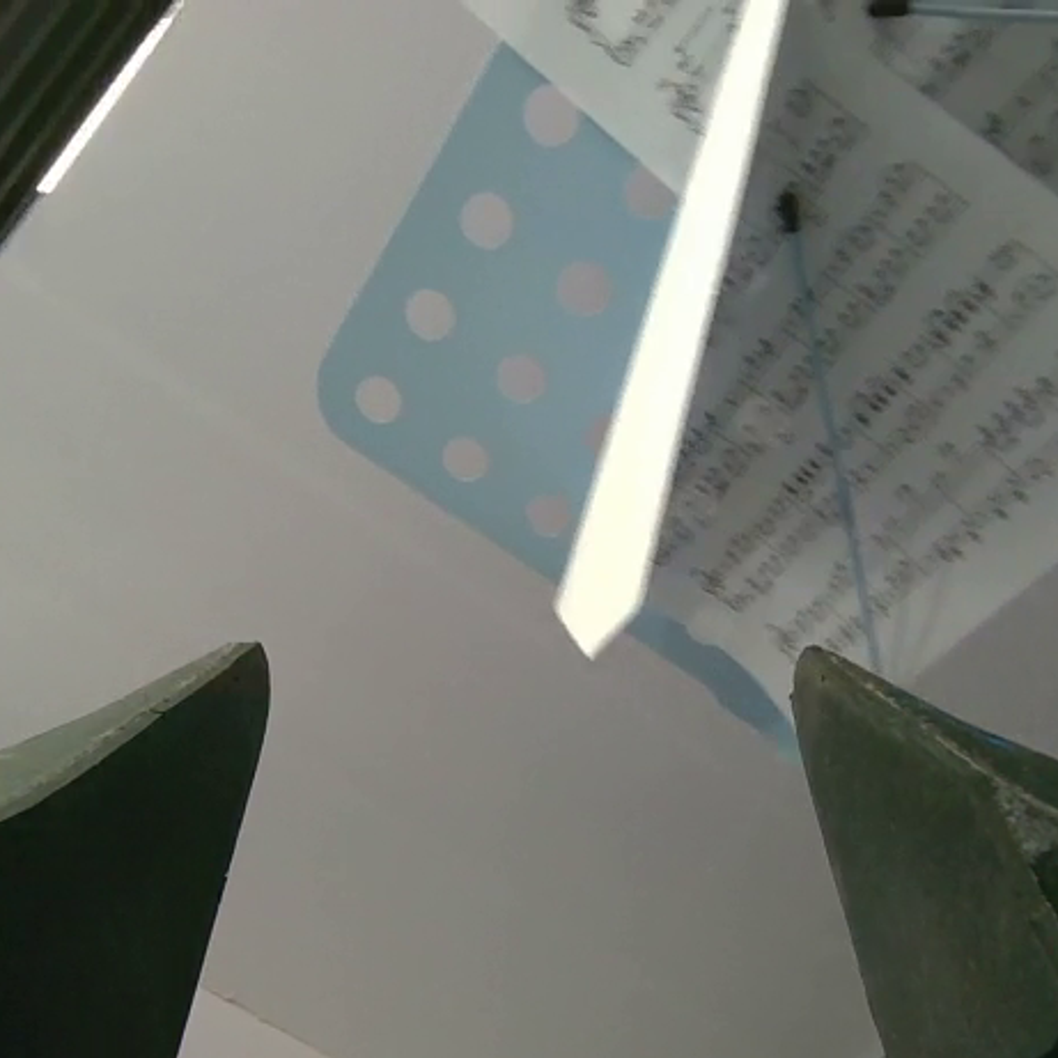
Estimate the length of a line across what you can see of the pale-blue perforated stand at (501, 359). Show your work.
Real size ~ 15.7 cm
Edge pixels: (425, 495), (619, 149)
Size in the image = sqrt((619 - 425)**2 + (495 - 149)**2) = 397 px
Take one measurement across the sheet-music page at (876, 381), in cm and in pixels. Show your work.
Real size ~ 20.3 cm
Edge pixels: (679, 616), (1041, 186)
Size in the image = sqrt((1041 - 679)**2 + (616 - 186)**2) = 562 px
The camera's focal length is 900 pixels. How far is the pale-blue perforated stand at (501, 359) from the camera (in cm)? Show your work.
Distance = focal length * real size / size in the image = 900 * 15.7 / 397 = 35.6 cm
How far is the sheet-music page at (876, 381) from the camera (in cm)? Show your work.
Distance = focal length * real size / size in the image = 900 * 20.3 / 562 = 32.5 cm
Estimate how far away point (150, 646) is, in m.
0.697
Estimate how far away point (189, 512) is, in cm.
69.2
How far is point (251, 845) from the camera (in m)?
0.722
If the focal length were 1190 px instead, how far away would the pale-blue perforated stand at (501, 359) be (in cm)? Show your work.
Distance = focal length * real size / size in the image = 1190 * 15.7 / 397 = 47.1 cm
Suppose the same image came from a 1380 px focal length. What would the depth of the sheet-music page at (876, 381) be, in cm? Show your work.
Distance = focal length * real size / size in the image = 1380 * 20.3 / 562 = 49.8 cm
